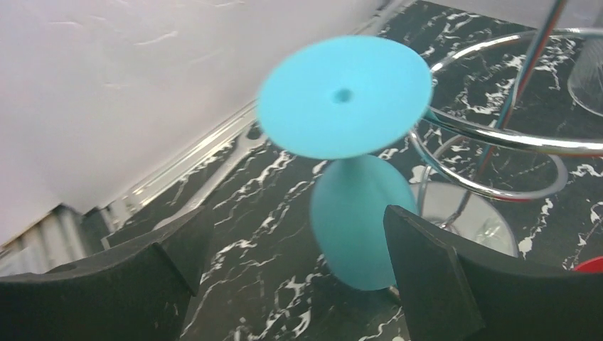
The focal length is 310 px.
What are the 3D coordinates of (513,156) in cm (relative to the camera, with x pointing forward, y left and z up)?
(36.6, -25.4, 2.0)

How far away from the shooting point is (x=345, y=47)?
0.149m

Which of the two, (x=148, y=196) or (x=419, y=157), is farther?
(x=148, y=196)

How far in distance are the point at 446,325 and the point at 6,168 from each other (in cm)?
53.7

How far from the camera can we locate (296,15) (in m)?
0.571

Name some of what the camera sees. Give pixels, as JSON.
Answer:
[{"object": "chrome wire rack", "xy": [498, 135]}, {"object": "light-blue wine glass", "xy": [352, 220]}]

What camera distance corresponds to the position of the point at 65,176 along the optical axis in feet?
1.492

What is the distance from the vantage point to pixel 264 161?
1.465 feet

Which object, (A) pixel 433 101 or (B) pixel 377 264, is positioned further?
(A) pixel 433 101

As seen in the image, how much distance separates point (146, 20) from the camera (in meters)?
0.417

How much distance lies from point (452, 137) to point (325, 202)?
276mm

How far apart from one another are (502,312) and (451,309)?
0.74 inches

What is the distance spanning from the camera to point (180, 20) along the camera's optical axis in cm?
44.6

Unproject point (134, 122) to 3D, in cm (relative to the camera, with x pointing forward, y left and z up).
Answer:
(48.1, 26.3, 8.0)

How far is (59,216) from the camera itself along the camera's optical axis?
18.61 inches

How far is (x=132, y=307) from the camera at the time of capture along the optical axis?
7.9cm

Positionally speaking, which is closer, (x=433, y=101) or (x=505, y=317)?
(x=505, y=317)

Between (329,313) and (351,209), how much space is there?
0.552 ft
